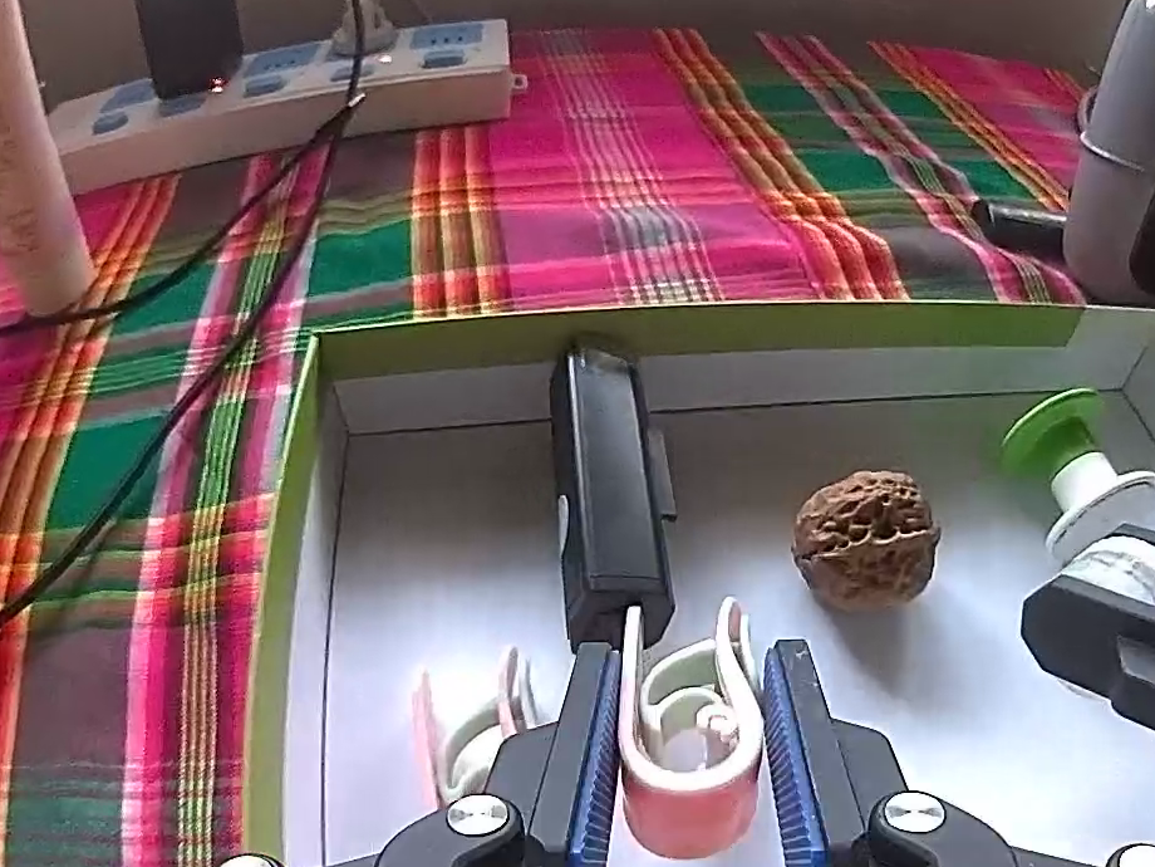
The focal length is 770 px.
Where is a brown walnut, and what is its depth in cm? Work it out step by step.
Pixel: (868, 535)
Edge pixels: (792, 540), (939, 540)
Size in pixels = 939 - 792 = 147 px
Actual size: about 3.1 cm
Distance from the camera = focal length * actual size / size in pixels = 770 * 3.1 / 147 = 16.2 cm
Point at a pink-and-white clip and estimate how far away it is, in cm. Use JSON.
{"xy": [693, 728], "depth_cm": 12.0}
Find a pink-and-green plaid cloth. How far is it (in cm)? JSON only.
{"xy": [59, 752], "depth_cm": 12.0}
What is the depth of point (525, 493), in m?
0.177
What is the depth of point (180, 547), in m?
0.158
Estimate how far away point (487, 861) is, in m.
0.072
